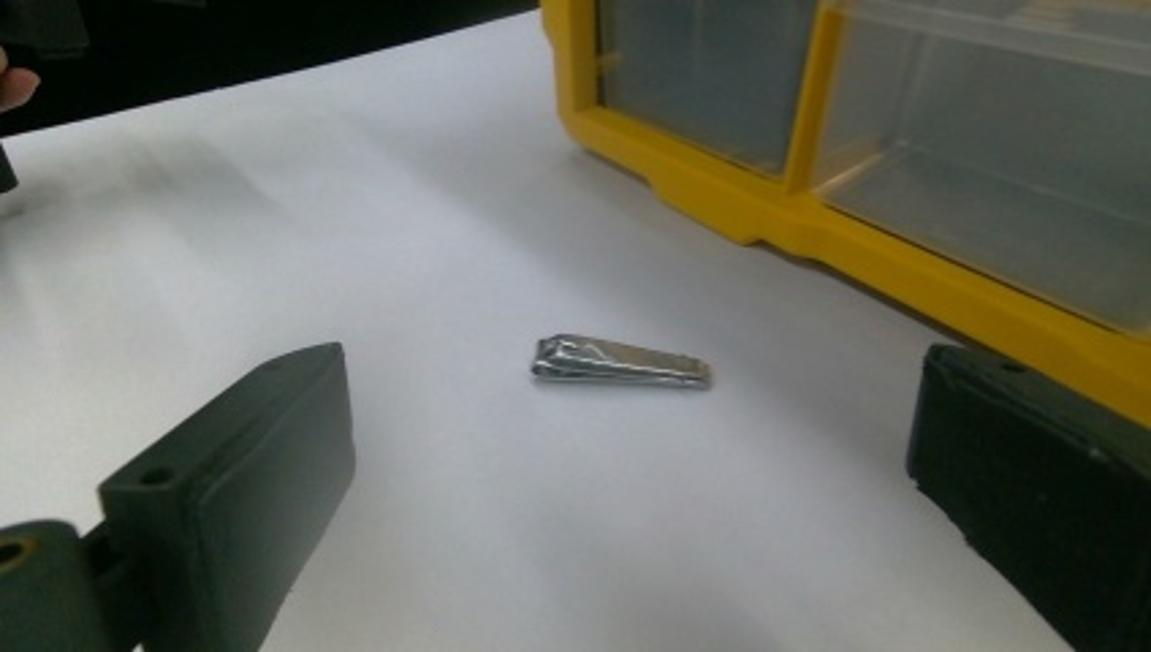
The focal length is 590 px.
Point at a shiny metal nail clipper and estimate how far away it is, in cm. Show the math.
Location: (576, 359)
Endpoints: (536, 356), (707, 365)
Apparent size = √((707 - 536)² + (365 - 356)²) = 171 px
True size ≈ 5.5 cm
Distance = focal length · true size / apparent size = 590 · 5.5 / 171 = 19.0 cm
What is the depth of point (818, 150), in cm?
21.3
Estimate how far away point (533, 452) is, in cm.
17.4
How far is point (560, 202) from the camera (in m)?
0.279
